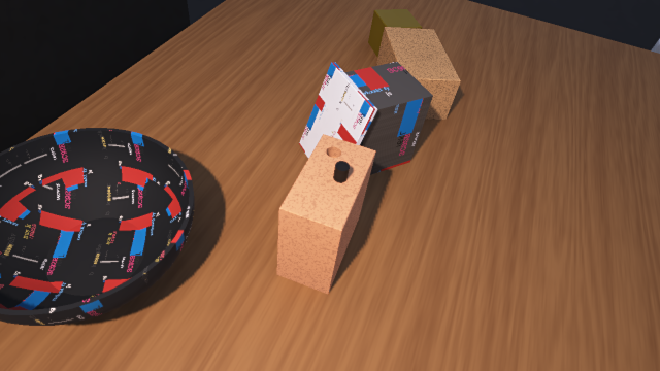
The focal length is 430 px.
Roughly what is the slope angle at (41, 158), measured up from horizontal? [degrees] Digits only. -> 75
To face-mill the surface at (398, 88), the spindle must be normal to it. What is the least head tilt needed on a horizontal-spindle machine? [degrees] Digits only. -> 90
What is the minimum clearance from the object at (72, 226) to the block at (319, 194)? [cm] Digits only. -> 5.5
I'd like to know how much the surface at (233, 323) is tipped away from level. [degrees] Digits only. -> 0
